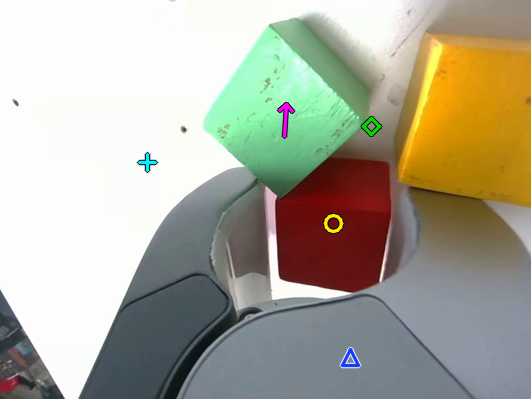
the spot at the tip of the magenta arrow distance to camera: 9.3 cm.
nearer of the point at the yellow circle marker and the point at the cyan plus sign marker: The point at the yellow circle marker.
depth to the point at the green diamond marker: 13.2 cm.
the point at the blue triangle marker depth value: 5.2 cm.
